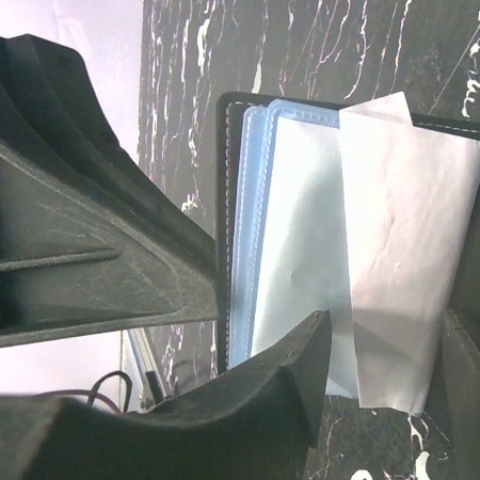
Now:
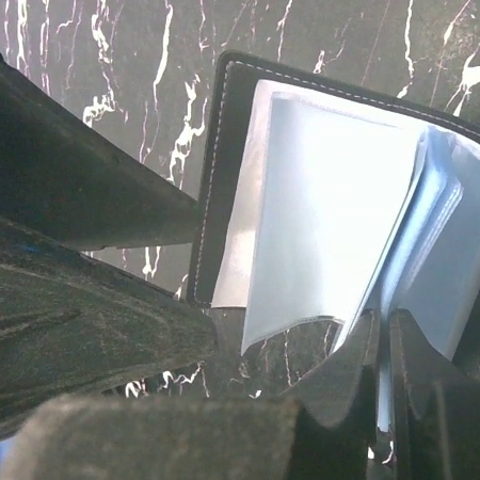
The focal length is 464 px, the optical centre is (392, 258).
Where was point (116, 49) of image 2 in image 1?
[201, 156]
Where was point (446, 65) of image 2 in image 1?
hidden
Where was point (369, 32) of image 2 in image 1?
hidden
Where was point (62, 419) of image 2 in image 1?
on the gripper
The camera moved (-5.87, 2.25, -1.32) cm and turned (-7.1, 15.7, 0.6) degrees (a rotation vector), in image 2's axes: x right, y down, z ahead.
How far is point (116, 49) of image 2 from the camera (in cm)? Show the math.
Same point in image 1: (201, 156)
Lens distortion: small
Corrected for the turn = (201, 156) rotated by (7.1, -15.7, -0.6) degrees = (14, 72)
Shift in x = 14 - 116 = -102 px
Pixels from centre = 14 - 392 = -378 px
Depth = (focal length * move right - pixels from centre * move ahead) / shift = (464 * (-5.87) - (-378) * (-1.32)) / (-102) = (-2723.68 - 498.96) / (-102) = -3222.64 / (-102) = 31.6 cm
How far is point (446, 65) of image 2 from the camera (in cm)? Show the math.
Same point in image 1: hidden, so can't triangulate
Depth ≈ 17.4 cm
